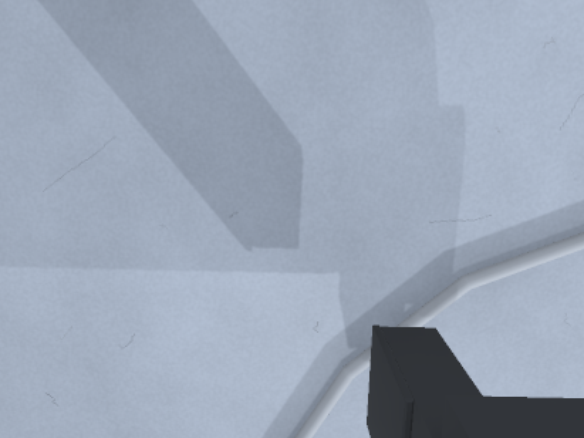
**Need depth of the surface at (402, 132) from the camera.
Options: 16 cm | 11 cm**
11 cm

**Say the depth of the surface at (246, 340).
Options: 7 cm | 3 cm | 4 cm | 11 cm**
11 cm

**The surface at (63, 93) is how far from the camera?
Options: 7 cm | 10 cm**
10 cm

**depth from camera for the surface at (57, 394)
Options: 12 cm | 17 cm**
12 cm

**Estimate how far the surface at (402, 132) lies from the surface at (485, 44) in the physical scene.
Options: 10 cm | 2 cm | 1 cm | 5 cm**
2 cm

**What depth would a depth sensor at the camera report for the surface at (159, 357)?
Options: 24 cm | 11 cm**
11 cm

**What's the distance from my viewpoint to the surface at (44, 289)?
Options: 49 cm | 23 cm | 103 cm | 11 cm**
11 cm

